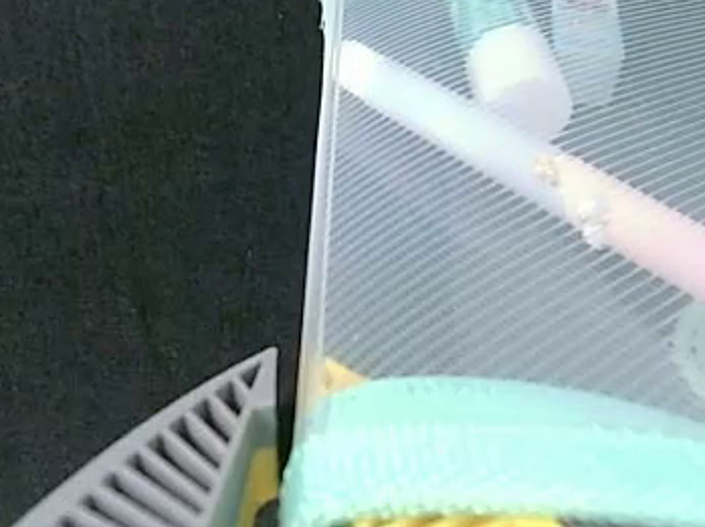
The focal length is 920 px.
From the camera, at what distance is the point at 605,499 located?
0.320 ft

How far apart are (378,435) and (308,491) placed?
10 mm

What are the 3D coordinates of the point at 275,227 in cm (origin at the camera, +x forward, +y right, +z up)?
(26.5, -2.2, 1.1)

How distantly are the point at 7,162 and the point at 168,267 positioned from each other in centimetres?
5.7

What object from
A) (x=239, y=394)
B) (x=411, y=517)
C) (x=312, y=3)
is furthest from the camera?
(x=312, y=3)

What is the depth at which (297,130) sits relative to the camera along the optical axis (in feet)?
0.868

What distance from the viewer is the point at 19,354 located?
0.876ft

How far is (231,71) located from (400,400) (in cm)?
17.5

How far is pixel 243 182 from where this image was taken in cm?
26.5

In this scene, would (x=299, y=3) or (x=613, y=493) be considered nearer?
(x=613, y=493)

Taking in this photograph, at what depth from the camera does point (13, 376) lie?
0.267 meters

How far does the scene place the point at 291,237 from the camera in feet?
0.871

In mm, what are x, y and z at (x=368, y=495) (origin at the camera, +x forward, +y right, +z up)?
(99, 2, -25)

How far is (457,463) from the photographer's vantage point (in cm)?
10.1

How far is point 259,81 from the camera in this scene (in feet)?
0.870

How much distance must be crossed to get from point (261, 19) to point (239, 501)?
0.184 m

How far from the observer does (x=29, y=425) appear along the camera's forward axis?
0.267 meters

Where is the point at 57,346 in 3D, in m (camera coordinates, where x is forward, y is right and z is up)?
(0.267, -0.086, -0.024)

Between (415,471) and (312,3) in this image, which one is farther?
(312,3)

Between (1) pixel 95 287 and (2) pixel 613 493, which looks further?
(1) pixel 95 287

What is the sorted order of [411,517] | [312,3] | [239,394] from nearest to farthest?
[411,517], [239,394], [312,3]

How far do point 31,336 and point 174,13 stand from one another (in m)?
0.103

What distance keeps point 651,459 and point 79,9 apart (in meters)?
0.221
